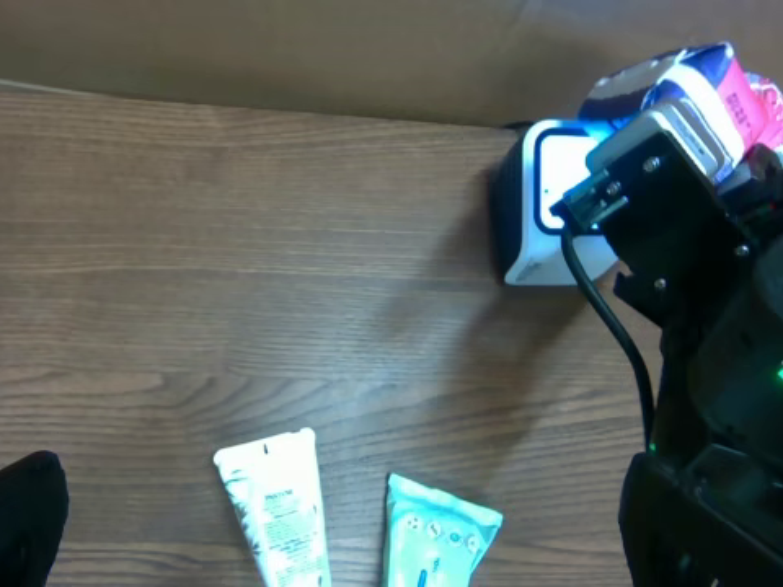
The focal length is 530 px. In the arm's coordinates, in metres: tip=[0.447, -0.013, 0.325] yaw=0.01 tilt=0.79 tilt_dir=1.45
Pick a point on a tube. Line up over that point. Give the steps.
Tube: pixel (269, 467)
Going straight down, the gripper lands at: (277, 476)
Gap right in the picture ≈ -0.006 m
Gap up in the picture ≈ 0.006 m
Picture right, in the arm's axes = (cos(yaw), sin(yaw)) = (cos(0.01), sin(0.01)) = (1.000, 0.010)
Picture up, in the arm's axes = (-sin(yaw), cos(yaw)) = (-0.010, 1.000)
Move = gap right · picture right + gap up · picture up = -0.006 · (1.000, 0.010) + 0.006 · (-0.010, 1.000) = (-0.006, 0.006) m
Goal = tip + move = (0.447, -0.013) + (-0.006, 0.006) = (0.441, -0.007) m
Length of the move = √((-0.006)² + 0.006²) = 0.008 m
Lined up before moving (within 0.02 m)? 0.008 < 0.02, so yes
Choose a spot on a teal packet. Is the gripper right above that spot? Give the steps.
Teal packet: pixel (442, 529)
Going straight down, the gripper lands at: (277, 476)
Gap right in the picture ≈ 0.122 m
Gap up in the picture ≈ -0.036 m
Picture right, in the arm's axes = (cos(yaw), sin(yaw)) = (cos(0.01), sin(0.01)) = (1.000, 0.010)
Picture up, in the arm's axes = (-sin(yaw), cos(yaw)) = (-0.010, 1.000)
Move = gap right · picture right + gap up · picture up = 0.122 · (1.000, 0.010) + (-0.036) · (-0.010, 1.000) = (0.122, -0.035) m
Goal = tip + move = (0.447, -0.013) + (0.122, -0.035) = (0.569, -0.048) m
Length of the move = √(0.122² + (-0.035)²) = 0.127 m
Lined up (within 0.02 m)? 0.127 ≥ 0.02, so no
